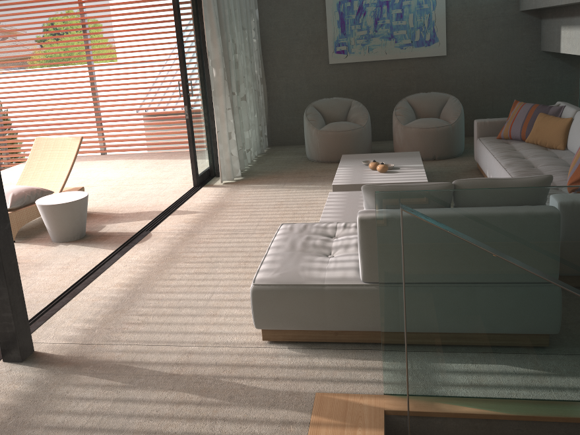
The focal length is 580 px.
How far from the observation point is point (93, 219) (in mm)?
6082

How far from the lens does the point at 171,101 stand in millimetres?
9399

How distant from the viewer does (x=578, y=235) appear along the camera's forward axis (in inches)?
96.1

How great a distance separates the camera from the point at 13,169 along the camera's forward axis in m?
9.22

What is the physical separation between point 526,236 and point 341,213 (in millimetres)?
2328

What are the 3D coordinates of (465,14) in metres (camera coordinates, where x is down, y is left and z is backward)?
(-2.92, -2.53, -8.27)

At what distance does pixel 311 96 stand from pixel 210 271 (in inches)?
204

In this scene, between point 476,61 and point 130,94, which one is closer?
point 476,61

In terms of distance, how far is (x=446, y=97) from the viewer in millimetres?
7810

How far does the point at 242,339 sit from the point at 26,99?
16.3 metres

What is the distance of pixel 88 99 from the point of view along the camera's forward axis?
654 inches

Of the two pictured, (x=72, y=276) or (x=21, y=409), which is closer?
(x=21, y=409)

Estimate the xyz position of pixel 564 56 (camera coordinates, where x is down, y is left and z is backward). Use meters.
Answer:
(-2.29, -3.90, -8.24)

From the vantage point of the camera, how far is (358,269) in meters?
3.25

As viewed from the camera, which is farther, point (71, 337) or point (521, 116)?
point (521, 116)

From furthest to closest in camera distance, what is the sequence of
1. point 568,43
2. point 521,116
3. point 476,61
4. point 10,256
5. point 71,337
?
point 476,61
point 568,43
point 521,116
point 71,337
point 10,256

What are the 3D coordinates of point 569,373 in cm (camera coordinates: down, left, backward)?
(68, -122, -263)

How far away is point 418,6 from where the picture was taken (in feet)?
27.2

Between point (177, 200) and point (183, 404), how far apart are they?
388 cm

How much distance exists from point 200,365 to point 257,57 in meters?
6.30

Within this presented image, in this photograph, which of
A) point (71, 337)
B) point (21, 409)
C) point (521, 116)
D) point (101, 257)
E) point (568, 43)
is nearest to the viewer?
point (21, 409)

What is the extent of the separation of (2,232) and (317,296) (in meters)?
1.74

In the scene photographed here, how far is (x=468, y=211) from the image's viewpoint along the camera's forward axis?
248 centimetres
